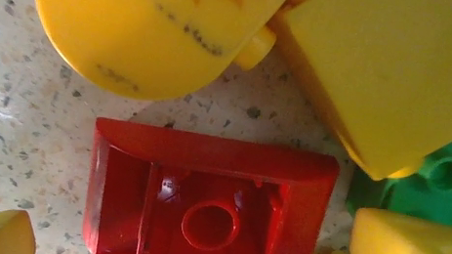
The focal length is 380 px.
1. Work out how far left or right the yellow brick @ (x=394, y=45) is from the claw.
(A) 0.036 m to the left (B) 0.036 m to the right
(B)
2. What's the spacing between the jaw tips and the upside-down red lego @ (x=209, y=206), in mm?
8 mm
